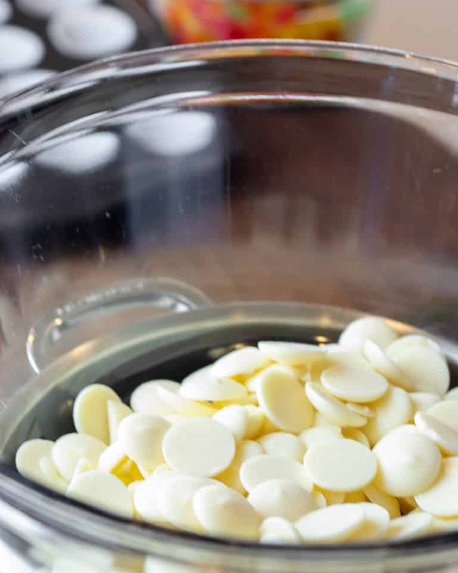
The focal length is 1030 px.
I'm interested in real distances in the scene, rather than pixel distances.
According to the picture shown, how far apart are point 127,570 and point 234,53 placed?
288mm

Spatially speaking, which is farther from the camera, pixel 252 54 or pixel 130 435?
pixel 252 54

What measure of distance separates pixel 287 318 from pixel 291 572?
0.86 ft

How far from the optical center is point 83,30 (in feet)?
3.26

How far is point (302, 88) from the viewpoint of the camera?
0.53 metres

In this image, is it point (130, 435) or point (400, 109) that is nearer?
point (130, 435)

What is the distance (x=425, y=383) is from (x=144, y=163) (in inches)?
7.1

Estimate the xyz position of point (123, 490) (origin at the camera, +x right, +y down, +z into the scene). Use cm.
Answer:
(-4, 8, 40)

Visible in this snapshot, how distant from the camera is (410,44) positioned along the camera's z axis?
104 centimetres

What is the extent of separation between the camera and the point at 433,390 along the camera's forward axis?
484 millimetres

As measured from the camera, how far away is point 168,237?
55 centimetres

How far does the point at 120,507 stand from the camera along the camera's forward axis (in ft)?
1.29

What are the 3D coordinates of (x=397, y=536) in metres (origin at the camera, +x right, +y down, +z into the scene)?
(0.06, 0.09, 0.38)

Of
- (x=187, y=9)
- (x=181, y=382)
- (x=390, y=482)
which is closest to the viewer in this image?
(x=390, y=482)

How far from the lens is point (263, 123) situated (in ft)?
1.80

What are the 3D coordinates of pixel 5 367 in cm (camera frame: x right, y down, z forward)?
(-10, 4, 48)

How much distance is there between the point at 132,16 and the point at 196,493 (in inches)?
28.7

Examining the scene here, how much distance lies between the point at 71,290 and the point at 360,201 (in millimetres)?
162

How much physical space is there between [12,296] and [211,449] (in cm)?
14

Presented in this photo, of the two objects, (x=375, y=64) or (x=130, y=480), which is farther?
(x=375, y=64)

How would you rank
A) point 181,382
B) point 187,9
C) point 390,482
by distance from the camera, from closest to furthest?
point 390,482 < point 181,382 < point 187,9

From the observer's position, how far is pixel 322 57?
508 mm

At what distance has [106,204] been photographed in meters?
0.53
